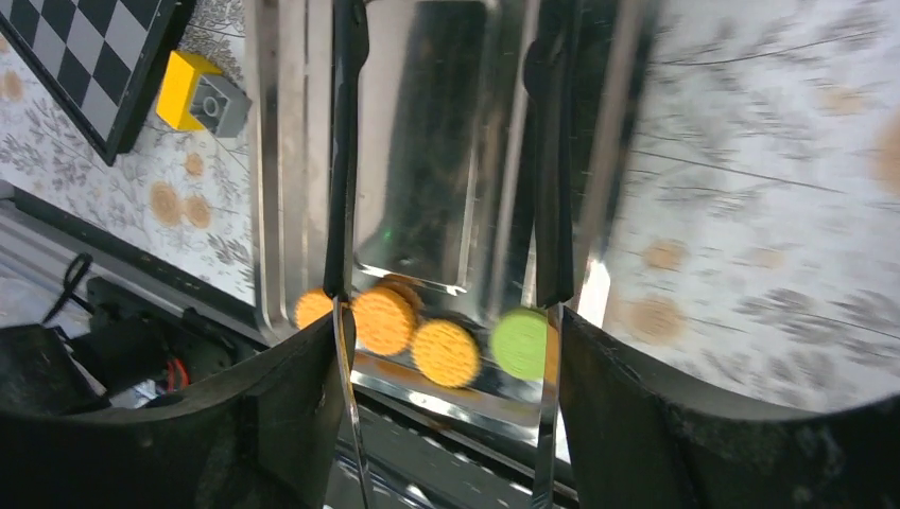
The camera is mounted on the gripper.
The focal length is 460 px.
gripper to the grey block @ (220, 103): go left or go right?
left
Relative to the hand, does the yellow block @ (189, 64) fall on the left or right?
left
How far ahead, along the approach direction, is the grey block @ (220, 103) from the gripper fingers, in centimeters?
20.8 cm
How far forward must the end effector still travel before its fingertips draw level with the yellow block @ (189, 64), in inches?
8.9 in
